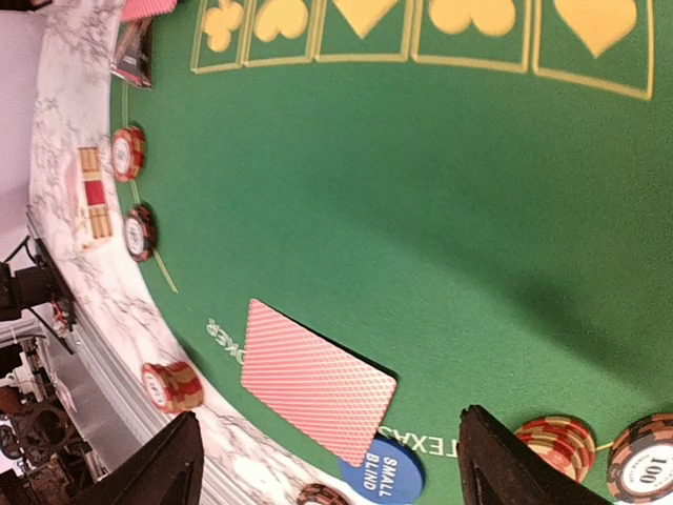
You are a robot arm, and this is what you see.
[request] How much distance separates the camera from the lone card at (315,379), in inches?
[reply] 6.9 inches
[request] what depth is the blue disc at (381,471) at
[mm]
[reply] 160 millimeters
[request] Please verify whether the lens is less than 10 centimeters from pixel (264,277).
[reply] No
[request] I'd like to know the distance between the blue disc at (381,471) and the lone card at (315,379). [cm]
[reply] 6.0 centimeters
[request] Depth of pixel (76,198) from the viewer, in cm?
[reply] 28.8 centimeters
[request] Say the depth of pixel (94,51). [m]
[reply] 0.276 meters
